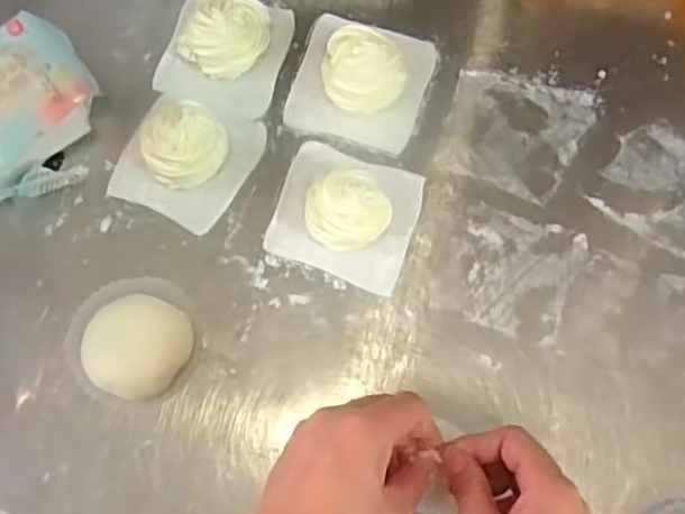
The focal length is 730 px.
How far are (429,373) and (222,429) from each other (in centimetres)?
15.1

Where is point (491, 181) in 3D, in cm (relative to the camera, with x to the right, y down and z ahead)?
(11.3, -5.8, 55.5)

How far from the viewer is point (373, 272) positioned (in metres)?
0.54

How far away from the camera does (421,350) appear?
1.709 feet

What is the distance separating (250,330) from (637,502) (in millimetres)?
292

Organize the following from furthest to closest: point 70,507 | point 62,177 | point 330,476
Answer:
point 62,177
point 70,507
point 330,476

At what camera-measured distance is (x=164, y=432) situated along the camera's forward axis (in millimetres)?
515

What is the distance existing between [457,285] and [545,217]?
0.09 meters

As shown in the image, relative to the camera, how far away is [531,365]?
0.52 m

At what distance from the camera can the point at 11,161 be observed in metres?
0.54

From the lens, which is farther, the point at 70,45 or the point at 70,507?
the point at 70,45

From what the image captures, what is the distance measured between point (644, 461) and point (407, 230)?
231 millimetres

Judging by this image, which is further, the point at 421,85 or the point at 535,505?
the point at 421,85

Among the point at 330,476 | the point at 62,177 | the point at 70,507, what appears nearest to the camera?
the point at 330,476

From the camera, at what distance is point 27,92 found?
0.54 meters

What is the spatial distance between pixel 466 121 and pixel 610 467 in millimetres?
274

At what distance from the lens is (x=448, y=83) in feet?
1.91

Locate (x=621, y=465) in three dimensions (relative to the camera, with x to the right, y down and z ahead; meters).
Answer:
(0.192, 0.144, 0.502)

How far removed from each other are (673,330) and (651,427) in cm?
7.1

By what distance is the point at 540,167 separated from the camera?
0.56 metres

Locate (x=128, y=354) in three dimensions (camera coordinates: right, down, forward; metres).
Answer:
(-0.145, 0.066, 0.492)

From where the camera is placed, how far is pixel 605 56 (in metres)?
0.59

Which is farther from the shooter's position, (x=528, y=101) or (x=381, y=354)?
(x=528, y=101)
